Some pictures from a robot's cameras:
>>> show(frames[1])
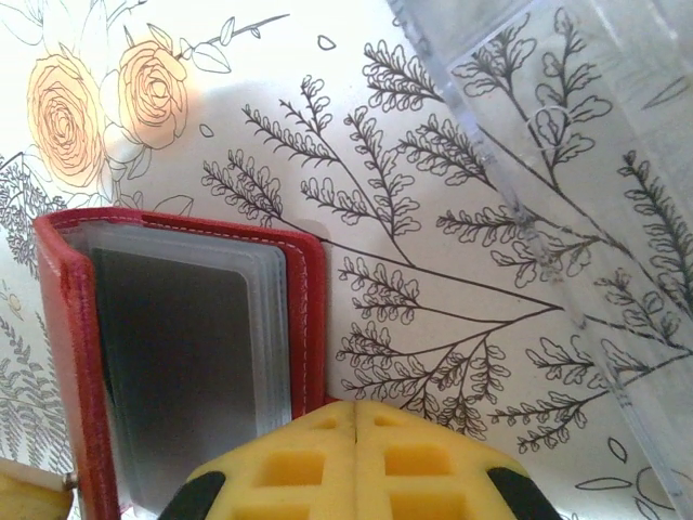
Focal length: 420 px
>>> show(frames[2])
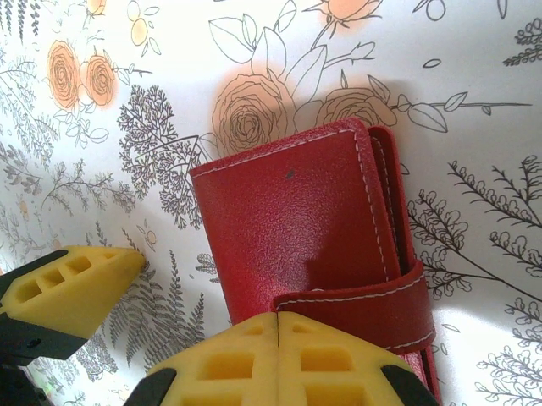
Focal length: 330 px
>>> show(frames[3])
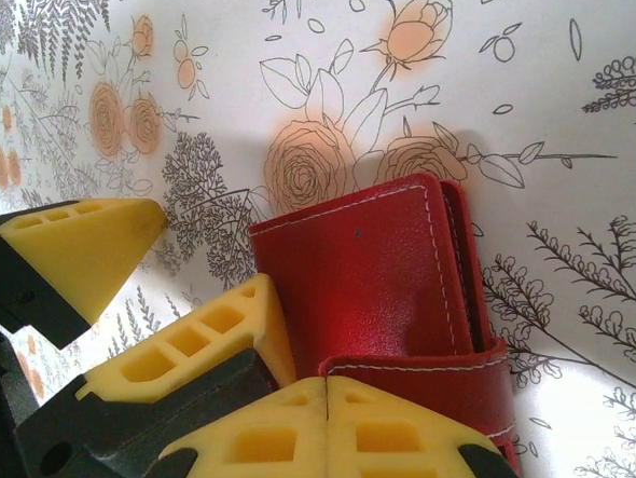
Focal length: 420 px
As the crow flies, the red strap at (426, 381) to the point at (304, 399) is twenty-six millimetres.
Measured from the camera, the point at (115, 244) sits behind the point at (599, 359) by ninety-four millimetres.
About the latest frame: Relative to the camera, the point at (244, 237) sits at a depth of one hundred sixty-eight millimetres.
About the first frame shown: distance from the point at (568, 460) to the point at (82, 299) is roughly ninety-one millimetres
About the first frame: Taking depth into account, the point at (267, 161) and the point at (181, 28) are thirty-eight millimetres apart.
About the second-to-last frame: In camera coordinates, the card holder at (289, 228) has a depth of one hundred two millimetres.
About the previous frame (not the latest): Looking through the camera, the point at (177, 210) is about one hundred sixty-three millimetres away.
